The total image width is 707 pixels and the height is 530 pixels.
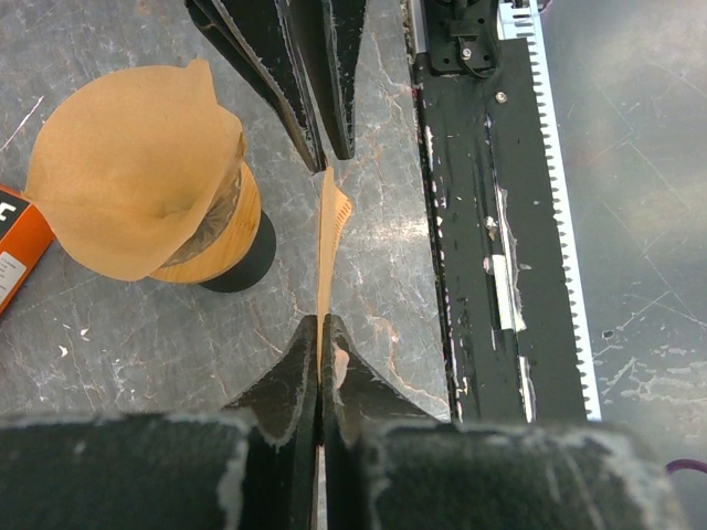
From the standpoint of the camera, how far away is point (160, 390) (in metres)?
0.43

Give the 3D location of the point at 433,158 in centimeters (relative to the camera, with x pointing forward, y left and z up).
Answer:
(46.9, -7.7, 10.3)

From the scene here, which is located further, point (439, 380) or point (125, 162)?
point (439, 380)

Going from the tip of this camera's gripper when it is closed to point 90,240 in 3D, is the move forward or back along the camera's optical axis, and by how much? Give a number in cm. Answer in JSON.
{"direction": "forward", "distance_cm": 8.0}

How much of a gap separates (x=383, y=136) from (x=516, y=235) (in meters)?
0.16

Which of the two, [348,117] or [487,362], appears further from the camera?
[487,362]

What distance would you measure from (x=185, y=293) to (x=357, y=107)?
0.24 m

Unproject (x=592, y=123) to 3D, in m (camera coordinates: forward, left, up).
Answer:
(0.480, -0.234, 0.139)

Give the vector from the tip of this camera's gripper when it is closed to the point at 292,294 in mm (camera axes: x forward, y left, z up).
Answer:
(295, 48, -8)

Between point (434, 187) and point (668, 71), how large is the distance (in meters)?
0.27

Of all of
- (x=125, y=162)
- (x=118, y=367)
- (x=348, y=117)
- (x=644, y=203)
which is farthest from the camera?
(x=644, y=203)

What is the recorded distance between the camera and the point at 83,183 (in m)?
0.25

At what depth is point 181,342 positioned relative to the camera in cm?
43.3

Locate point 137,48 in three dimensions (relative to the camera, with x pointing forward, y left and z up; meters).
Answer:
(0.472, 0.220, 0.221)

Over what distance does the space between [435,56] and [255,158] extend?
204 millimetres

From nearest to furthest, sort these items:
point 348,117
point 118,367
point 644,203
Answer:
point 348,117 < point 118,367 < point 644,203

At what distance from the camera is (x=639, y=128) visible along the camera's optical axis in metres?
0.48

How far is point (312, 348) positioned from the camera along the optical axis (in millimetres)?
113

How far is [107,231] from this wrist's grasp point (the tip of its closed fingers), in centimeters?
16.5

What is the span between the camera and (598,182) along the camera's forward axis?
0.47m

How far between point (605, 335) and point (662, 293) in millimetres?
68

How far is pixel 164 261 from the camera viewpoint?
0.22 metres

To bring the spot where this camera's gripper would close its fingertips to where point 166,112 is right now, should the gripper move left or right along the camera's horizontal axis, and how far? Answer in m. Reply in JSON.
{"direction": "left", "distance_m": 0.093}

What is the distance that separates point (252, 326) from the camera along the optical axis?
438 mm

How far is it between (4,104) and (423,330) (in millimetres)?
470

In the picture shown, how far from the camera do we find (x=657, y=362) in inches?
17.63

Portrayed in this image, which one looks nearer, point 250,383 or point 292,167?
point 250,383
